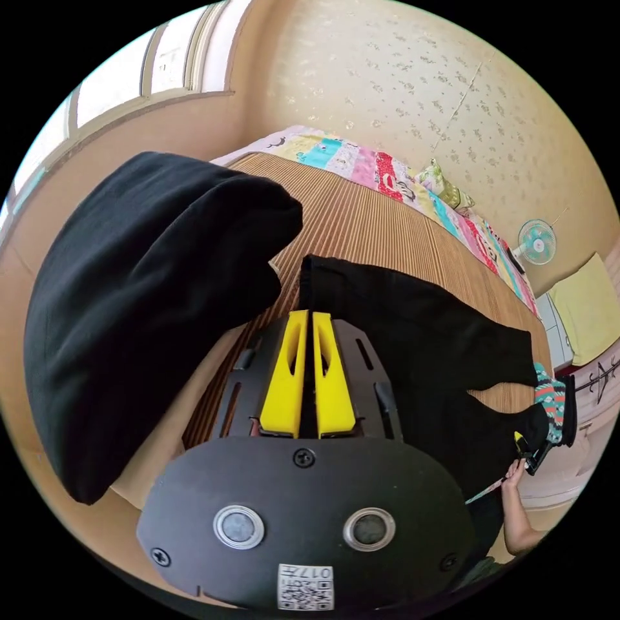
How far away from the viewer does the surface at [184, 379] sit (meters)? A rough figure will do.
about 0.16 meters
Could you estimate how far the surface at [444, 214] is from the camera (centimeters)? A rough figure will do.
about 84 centimeters
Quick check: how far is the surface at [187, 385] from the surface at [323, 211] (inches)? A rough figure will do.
about 22 inches
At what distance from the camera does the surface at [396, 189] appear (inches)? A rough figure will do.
about 30 inches
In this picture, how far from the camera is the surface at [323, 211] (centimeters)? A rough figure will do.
about 51 centimeters
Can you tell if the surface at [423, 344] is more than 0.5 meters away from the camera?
no
